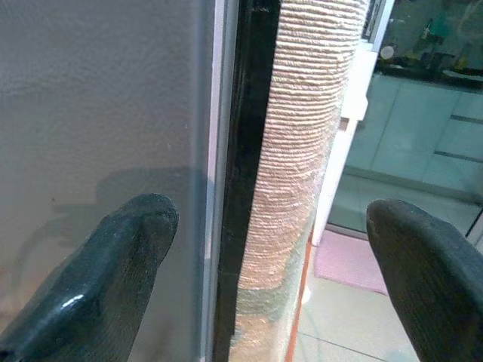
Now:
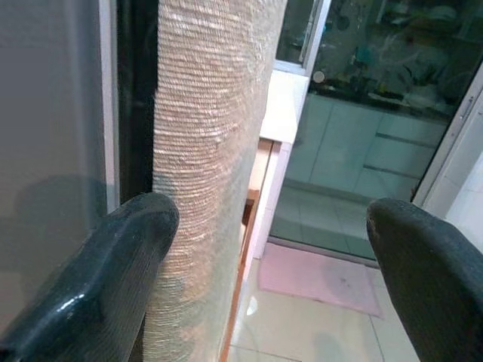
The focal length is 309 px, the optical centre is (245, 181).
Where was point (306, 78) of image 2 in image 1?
[374, 53]
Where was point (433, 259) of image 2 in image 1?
on the gripper
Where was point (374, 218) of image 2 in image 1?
on the gripper
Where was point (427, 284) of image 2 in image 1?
on the gripper
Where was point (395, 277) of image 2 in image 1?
on the gripper
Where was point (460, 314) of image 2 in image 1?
on the gripper
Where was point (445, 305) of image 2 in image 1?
on the gripper
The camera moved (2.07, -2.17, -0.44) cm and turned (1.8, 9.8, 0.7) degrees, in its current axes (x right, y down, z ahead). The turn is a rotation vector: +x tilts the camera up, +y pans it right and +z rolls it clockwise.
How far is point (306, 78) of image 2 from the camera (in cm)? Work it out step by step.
In image 1: (374, 53)
Lens distortion: small
Corrected for the turn = (374, 53) rotated by (-1.8, -9.8, -0.7) degrees = (313, 69)
Parallax in y = 69 - 78 = -9 px, too small to triangulate
Depth by eye ≈ 105.8 cm
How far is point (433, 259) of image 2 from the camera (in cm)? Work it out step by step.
In image 1: it moves with the camera, so can't triangulate
Depth by eye ≈ 6.8 cm
